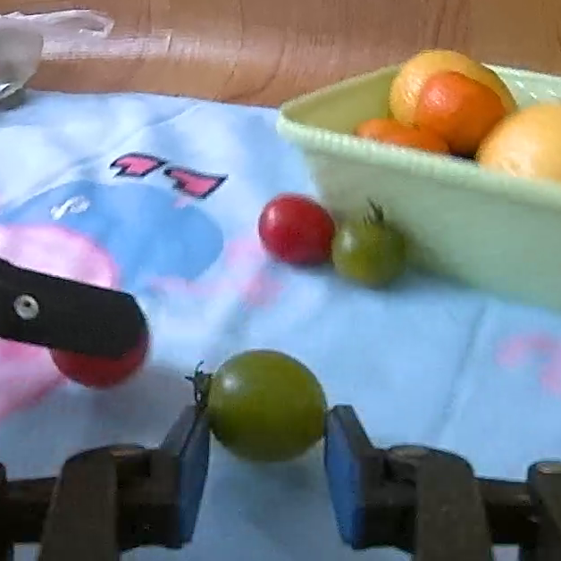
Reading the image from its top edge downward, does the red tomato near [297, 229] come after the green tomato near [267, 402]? no
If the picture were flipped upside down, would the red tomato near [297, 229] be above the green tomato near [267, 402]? no
